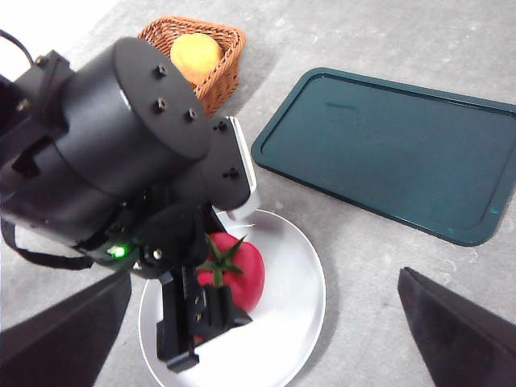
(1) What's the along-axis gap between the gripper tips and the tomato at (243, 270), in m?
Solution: 0.128
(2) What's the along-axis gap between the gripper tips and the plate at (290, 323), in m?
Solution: 0.155
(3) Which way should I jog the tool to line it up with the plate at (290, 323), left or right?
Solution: right
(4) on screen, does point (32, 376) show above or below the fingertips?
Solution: below
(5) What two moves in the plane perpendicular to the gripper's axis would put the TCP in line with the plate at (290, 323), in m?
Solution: right 0.023, down 0.154
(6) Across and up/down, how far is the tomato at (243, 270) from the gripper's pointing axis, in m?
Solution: left 0.017, down 0.081
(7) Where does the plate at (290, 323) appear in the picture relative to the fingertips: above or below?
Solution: below
